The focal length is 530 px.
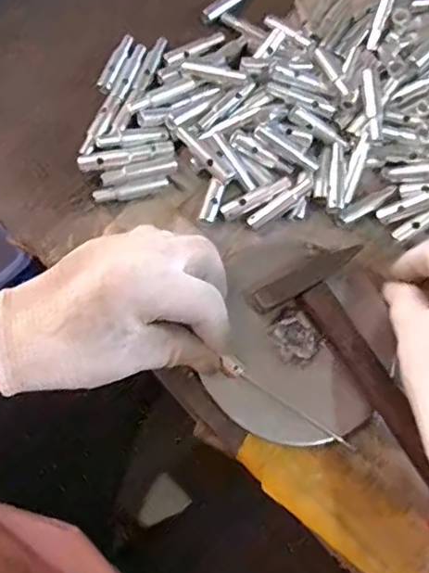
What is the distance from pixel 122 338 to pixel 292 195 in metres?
0.17

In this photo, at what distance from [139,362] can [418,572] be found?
201 mm

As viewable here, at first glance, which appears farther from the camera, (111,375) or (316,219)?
(316,219)

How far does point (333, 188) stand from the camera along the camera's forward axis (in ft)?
1.22

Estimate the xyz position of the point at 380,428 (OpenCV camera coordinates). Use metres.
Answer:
(0.102, 0.087, 0.340)

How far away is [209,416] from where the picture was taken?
0.34 meters

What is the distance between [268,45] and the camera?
0.38 metres

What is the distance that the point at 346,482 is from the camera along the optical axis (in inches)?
13.12

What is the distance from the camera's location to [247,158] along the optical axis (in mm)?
371

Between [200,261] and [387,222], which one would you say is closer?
[200,261]

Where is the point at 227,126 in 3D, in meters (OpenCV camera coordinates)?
(0.009, -0.113, 0.368)

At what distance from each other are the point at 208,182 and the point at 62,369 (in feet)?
0.54

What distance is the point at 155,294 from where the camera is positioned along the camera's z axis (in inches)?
10.90

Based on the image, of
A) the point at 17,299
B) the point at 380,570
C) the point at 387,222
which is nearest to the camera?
the point at 17,299

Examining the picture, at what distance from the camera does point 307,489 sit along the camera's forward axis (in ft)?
1.08

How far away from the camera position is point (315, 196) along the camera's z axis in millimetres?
370

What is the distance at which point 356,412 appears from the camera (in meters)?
0.33

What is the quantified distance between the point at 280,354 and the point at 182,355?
66 mm

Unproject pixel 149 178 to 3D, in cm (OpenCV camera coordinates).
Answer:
(-4.4, -7.4, 35.7)

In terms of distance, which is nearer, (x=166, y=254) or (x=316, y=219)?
(x=166, y=254)

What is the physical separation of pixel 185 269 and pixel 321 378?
0.374ft

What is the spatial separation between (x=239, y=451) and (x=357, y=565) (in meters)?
0.09

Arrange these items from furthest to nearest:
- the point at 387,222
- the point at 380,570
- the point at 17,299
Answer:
1. the point at 387,222
2. the point at 380,570
3. the point at 17,299
